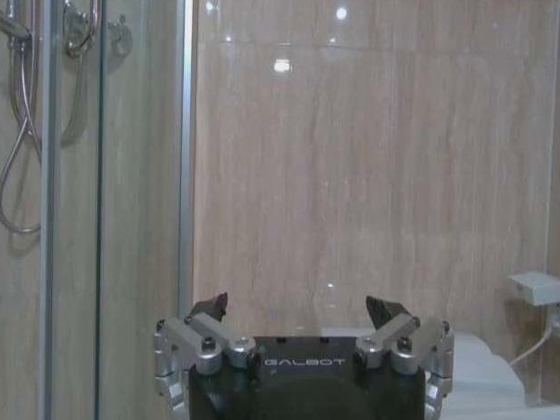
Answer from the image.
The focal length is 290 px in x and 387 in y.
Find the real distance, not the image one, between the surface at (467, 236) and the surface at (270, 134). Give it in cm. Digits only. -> 66.3
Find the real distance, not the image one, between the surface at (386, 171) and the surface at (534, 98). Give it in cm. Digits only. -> 51.1
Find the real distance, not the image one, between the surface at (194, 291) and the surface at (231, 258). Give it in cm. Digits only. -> 13.7
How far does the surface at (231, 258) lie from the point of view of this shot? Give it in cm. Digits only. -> 92.1
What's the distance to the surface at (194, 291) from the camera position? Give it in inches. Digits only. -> 35.8
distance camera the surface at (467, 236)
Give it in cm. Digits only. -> 89.6
